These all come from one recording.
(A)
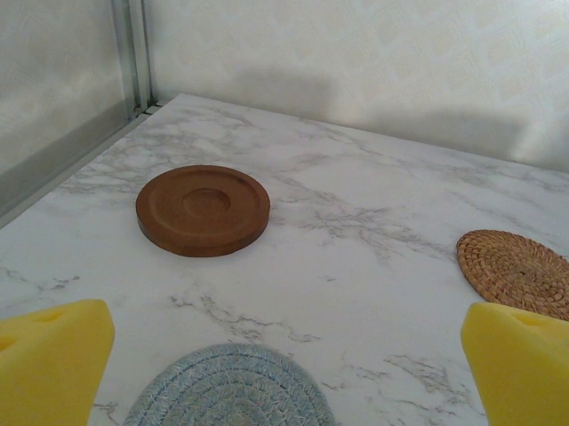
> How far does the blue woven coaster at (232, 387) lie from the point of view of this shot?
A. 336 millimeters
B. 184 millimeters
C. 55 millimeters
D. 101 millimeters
B. 184 millimeters
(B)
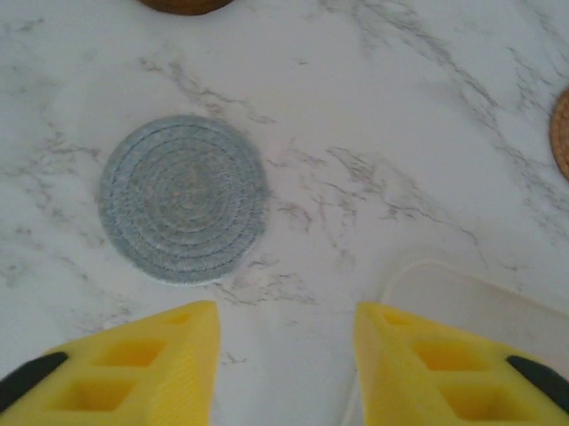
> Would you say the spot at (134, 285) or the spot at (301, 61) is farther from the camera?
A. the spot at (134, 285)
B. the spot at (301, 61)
B. the spot at (301, 61)
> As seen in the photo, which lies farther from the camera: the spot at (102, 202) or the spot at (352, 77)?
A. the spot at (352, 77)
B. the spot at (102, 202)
A. the spot at (352, 77)
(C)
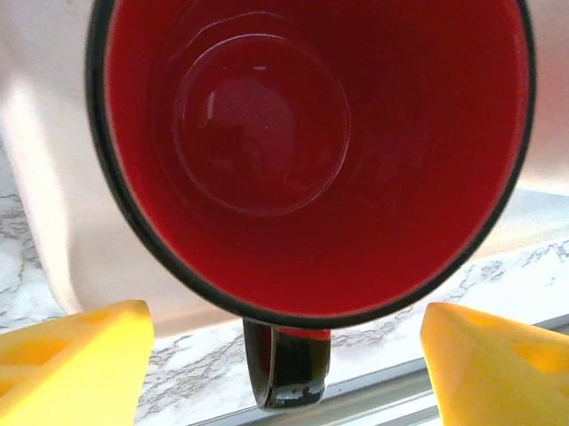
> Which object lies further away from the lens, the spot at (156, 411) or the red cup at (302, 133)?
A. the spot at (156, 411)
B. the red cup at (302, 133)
A. the spot at (156, 411)
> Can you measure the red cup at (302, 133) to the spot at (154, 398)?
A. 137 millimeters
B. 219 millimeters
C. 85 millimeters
A. 137 millimeters
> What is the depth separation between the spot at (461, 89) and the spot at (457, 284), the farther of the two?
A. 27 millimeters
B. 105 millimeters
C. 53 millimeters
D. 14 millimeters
B. 105 millimeters
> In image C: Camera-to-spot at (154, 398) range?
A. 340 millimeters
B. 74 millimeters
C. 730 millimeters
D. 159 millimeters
D. 159 millimeters
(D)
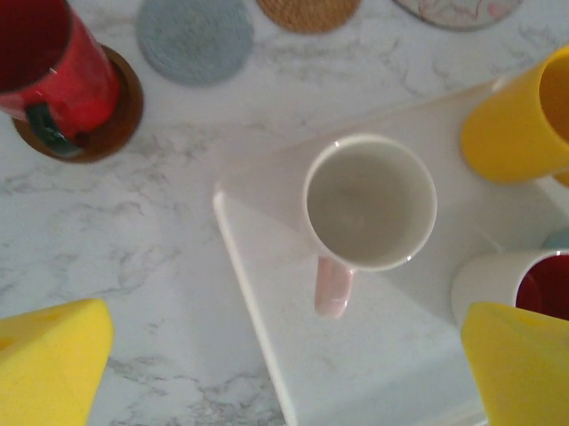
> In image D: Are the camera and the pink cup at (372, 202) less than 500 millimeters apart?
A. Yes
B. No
A. Yes
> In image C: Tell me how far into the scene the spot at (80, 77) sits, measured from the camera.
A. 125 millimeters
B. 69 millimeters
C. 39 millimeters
A. 125 millimeters
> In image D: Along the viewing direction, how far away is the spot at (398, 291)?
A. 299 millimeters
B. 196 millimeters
A. 299 millimeters
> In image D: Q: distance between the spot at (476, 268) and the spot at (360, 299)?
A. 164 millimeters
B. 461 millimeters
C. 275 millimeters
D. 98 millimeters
D. 98 millimeters
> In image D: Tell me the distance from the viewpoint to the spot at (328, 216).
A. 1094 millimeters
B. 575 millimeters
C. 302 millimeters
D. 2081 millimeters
C. 302 millimeters
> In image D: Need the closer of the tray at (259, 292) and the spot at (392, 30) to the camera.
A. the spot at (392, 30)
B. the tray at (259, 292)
B. the tray at (259, 292)
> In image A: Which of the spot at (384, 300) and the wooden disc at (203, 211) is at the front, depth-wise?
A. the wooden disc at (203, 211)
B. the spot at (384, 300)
B. the spot at (384, 300)
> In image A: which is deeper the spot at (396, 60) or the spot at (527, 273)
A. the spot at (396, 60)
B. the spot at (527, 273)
A. the spot at (396, 60)
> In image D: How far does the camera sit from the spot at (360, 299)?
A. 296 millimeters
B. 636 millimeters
A. 296 millimeters
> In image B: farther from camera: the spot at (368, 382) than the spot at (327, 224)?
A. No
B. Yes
A. No
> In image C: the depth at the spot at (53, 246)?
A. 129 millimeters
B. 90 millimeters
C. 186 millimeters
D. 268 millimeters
A. 129 millimeters
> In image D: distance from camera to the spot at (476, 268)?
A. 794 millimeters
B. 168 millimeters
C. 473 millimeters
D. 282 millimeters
D. 282 millimeters
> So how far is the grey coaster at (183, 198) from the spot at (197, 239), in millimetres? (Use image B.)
28 millimeters
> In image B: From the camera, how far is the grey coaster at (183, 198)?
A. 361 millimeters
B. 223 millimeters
B. 223 millimeters
